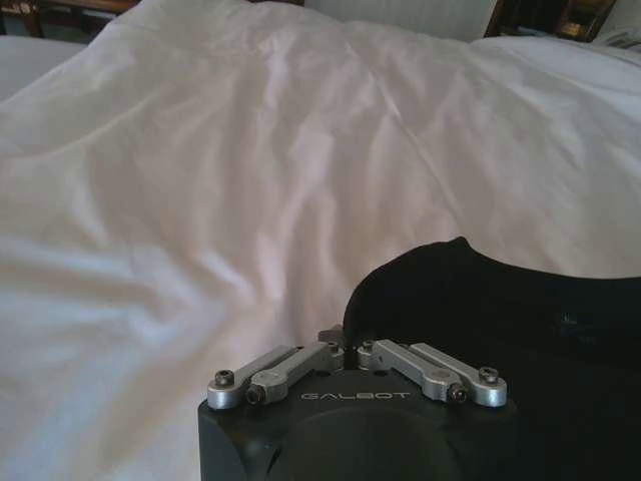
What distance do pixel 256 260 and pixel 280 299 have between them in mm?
54

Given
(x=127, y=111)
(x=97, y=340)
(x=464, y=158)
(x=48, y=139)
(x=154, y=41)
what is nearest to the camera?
(x=97, y=340)

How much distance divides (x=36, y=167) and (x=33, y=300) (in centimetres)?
14.0

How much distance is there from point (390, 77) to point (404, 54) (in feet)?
0.736

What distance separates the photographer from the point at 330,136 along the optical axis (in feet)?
1.595

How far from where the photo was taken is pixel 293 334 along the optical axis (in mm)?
241

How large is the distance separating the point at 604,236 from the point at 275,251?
0.356 meters

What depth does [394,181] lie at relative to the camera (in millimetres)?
420

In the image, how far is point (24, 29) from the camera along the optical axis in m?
2.279

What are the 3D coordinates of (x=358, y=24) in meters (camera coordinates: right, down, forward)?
(0.110, -0.678, 1.204)

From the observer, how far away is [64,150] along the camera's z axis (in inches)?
13.19

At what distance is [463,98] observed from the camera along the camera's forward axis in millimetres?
736

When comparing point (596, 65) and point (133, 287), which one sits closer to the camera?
point (133, 287)

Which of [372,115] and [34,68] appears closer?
[372,115]

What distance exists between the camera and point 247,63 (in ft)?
2.233

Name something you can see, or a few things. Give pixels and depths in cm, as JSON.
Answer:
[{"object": "black fabric", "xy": [481, 302], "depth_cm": 29.0}]

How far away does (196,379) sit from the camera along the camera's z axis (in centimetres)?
22.0

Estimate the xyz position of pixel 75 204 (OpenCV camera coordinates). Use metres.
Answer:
(-0.181, -0.030, 0.287)
